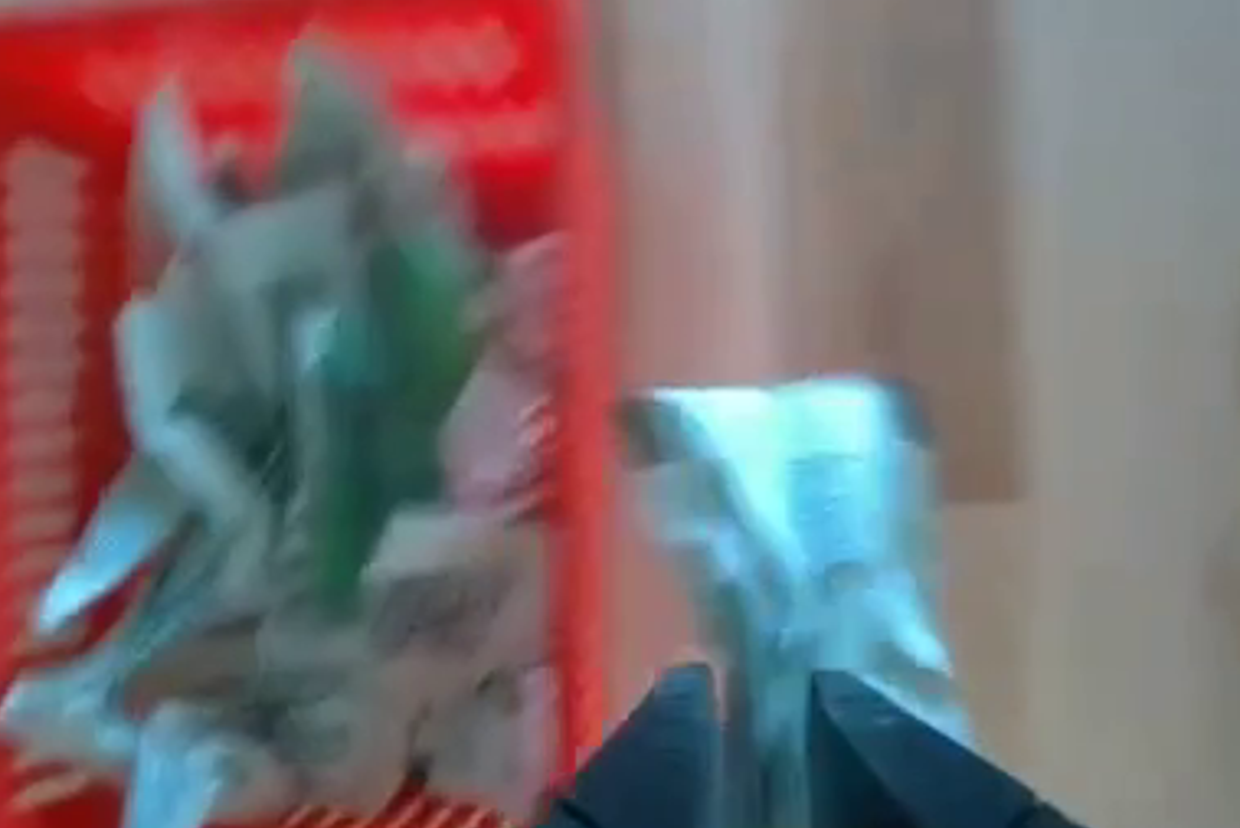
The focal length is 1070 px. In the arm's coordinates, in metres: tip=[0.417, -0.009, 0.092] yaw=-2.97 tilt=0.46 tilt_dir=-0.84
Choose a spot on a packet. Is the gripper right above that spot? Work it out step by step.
Packet: at (780, 472)
Spot straight below the gripper: (856, 642)
Gap right in the picture ≈ -0.003 m
Gap up in the picture ≈ 0.026 m
Picture right, in the arm's axes = (cos(yaw), sin(yaw)) = (cos(-2.97), sin(-2.97)) = (-0.985, -0.171)
Picture up, in the arm's axes = (-sin(yaw), cos(yaw)) = (0.171, -0.985)
Move = gap right × picture right + gap up × picture up = -0.003 × (-0.985, -0.171) + 0.026 × (0.171, -0.985) = (0.007, -0.025) m
Goal = tip + move = (0.417, -0.009) + (0.007, -0.025) = (0.424, -0.034) m
Length of the move = √(0.007² + (-0.025)²) = 0.026 m
Lined up (within 0.02 m)? 0.026 ≥ 0.02, so no
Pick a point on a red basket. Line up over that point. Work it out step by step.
Red basket: at (40, 129)
Spot straight below the gripper: (856, 642)
Gap right in the picture ≈ -0.153 m
Gap up in the picture ≈ 0.100 m
Picture right, in the arm's axes = (cos(yaw), sin(yaw)) = (cos(-2.97), sin(-2.97)) = (-0.985, -0.171)
Picture up, in the arm's axes = (-sin(yaw), cos(yaw)) = (0.171, -0.985)
Move = gap right × picture right + gap up × picture up = -0.153 × (-0.985, -0.171) + 0.100 × (0.171, -0.985) = (0.168, -0.072) m
Goal = tip + move = (0.417, -0.009) + (0.168, -0.072) = (0.585, -0.081) m
Length of the move = √(0.168² + (-0.072)²) = 0.183 m
Lined up to begin with (within 0.02 m)? 0.183 ≥ 0.02, so no
